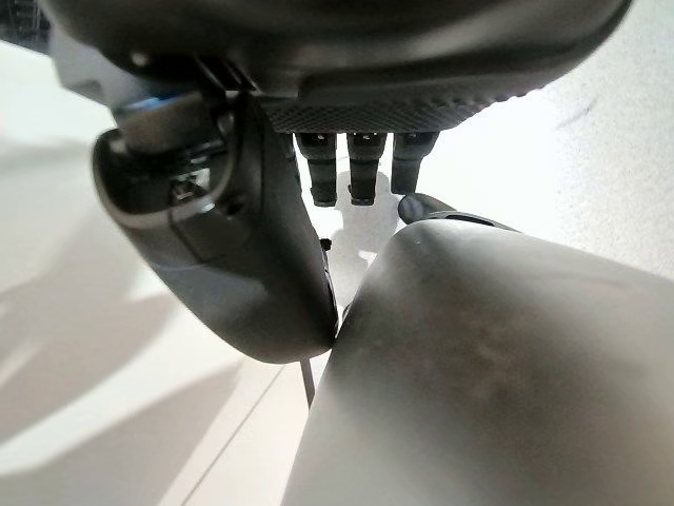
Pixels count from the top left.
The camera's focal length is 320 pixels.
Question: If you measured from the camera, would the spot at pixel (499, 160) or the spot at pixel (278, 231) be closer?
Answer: spot at pixel (278, 231)

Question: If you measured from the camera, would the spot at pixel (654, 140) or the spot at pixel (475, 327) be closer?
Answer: spot at pixel (475, 327)

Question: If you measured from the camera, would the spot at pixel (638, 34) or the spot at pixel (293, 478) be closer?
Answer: spot at pixel (293, 478)

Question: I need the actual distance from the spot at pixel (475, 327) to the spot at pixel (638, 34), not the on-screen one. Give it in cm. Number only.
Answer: 77.5

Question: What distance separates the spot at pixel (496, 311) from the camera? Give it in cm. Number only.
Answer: 7.7

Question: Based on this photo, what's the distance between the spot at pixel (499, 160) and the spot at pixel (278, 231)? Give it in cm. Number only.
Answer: 68.7

